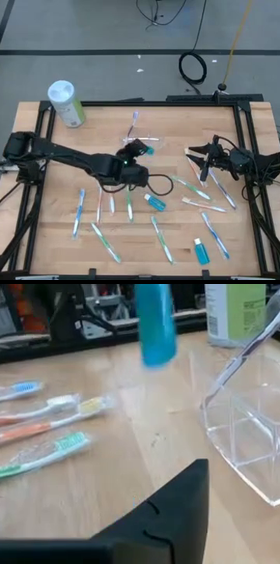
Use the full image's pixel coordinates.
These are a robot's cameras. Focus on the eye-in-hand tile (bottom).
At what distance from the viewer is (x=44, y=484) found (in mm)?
333

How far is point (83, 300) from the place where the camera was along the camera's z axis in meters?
0.639

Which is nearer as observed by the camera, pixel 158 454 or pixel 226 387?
pixel 158 454

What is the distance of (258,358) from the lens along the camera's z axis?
52.4cm

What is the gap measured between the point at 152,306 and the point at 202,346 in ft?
1.280

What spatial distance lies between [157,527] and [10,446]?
1.211ft

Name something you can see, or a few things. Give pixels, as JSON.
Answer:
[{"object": "wrapped toothbrush", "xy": [269, 310]}, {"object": "clear plastic holder", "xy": [268, 428]}]

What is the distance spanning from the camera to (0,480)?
352 mm

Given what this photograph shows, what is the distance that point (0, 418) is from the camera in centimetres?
45.8

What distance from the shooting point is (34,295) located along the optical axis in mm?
305

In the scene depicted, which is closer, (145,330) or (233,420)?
(145,330)

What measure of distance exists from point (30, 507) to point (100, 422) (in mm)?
138

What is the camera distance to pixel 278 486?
271mm

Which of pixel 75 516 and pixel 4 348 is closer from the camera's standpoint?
pixel 75 516

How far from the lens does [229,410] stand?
39.2 cm

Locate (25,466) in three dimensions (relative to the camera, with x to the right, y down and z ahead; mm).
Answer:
(-107, 41, 357)

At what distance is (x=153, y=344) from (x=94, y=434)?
7.43 inches

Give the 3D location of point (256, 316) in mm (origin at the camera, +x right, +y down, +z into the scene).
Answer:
(199, -185, 544)
